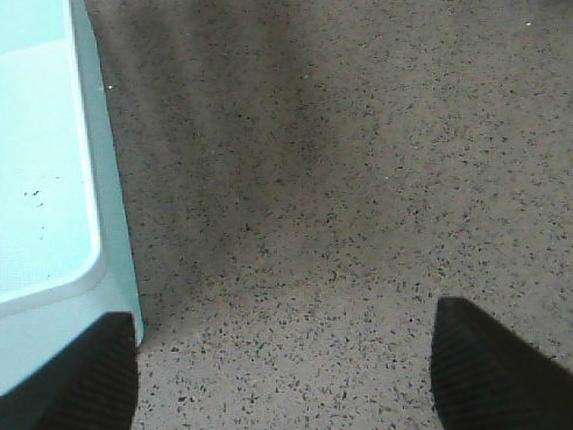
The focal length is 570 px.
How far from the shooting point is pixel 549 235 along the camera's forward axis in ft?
1.14

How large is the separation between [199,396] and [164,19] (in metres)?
0.34

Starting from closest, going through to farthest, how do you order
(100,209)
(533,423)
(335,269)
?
(533,423), (100,209), (335,269)

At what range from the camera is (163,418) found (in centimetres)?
30.6

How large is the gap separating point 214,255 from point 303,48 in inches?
8.00

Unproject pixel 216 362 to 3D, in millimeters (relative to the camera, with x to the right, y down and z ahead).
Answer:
(-39, 82, 321)

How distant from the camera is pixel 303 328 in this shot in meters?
0.33

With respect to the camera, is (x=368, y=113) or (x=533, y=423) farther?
(x=368, y=113)

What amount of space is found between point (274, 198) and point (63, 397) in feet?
0.99

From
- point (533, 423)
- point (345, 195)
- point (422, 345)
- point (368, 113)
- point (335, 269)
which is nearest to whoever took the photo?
point (533, 423)

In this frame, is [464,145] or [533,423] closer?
[533,423]

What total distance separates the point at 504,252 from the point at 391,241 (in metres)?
0.07

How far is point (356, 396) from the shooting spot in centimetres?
30.4

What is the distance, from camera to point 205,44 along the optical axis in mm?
480

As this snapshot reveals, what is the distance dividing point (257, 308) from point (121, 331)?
233mm

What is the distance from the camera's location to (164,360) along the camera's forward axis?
32.4cm

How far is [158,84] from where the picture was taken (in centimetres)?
45.6

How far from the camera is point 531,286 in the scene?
33.0 cm

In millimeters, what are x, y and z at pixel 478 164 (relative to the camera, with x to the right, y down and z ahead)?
(129, -34, 383)

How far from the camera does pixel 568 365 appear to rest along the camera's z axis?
30.3 cm

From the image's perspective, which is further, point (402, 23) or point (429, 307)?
point (402, 23)

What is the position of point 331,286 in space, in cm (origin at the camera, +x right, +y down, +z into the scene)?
(2.7, 4.2, 34.2)

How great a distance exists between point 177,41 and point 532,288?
340mm
